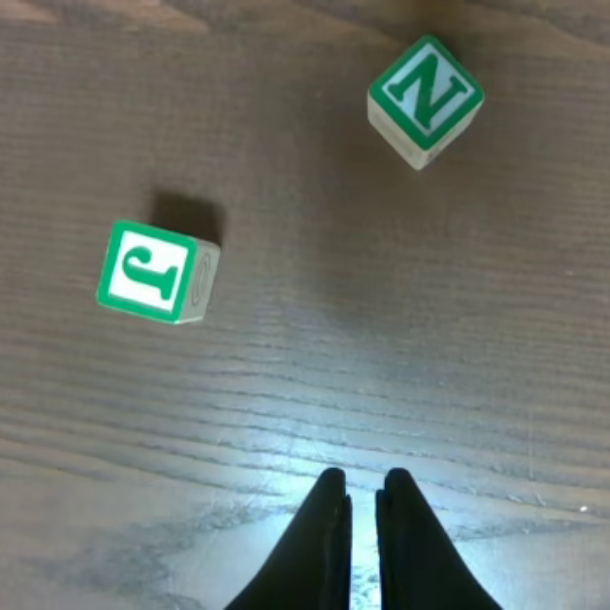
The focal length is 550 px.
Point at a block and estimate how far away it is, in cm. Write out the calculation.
Pixel: (426, 95)
Opposite edges: (389, 66), (456, 136)
Size in the image = √((456 - 389)² + (136 - 66)²) = 97 px
Actual size ≈ 3.2 cm
Distance from the camera = focal length × actual size / size in the image = 550 × 3.2 / 97 = 18.1 cm
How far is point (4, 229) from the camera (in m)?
0.218
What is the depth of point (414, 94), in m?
0.183
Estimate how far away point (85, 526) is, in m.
0.222
